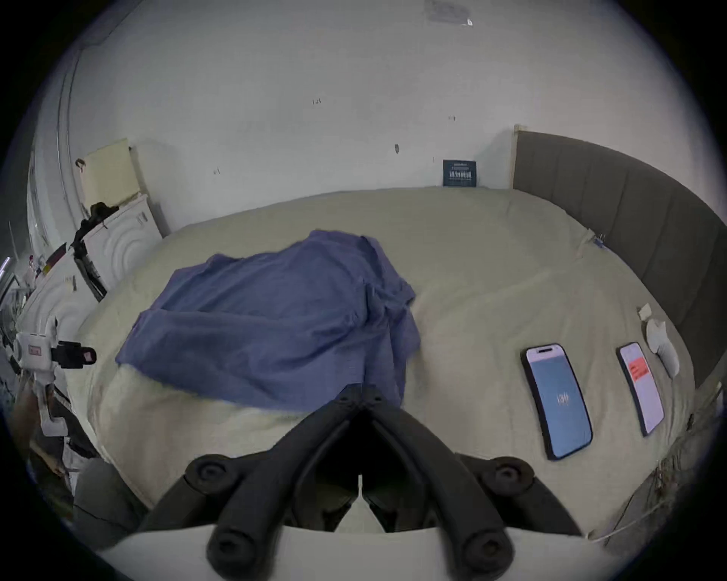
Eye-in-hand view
Point x=263, y=130 and point x=384, y=278: which one is nearer to the camera?
Answer: point x=384, y=278
distance from point x=466, y=372 to point x=384, y=278? (Unit: inches)
Answer: 7.2
camera to point x=506, y=306 distance pls
(Unit: inches)
Answer: 11.2
Find the distance between point x=210, y=128 and the camera. (Unit: inches)
Answer: 29.2
Say whether point x=204, y=440 sits closer to the lens than point x=323, y=279 does. (Y/N)
Answer: Y
depth from camera for point x=466, y=372
(Unit: inches)
Answer: 8.7
How far is point x=210, y=128 to point x=263, y=130? (Unit: inches)
Answer: 13.9
